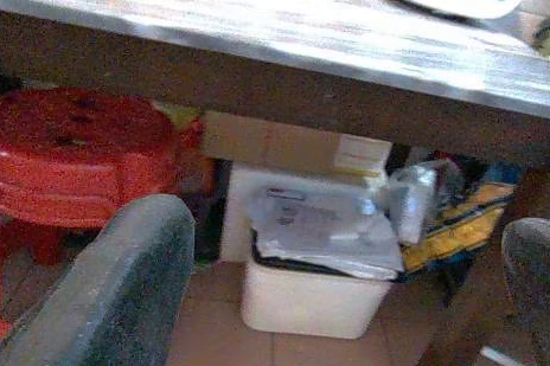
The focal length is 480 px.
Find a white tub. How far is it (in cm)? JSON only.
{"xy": [314, 289], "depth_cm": 98.2}
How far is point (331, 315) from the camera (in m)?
1.04
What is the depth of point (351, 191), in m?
1.11
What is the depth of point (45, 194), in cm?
67.9
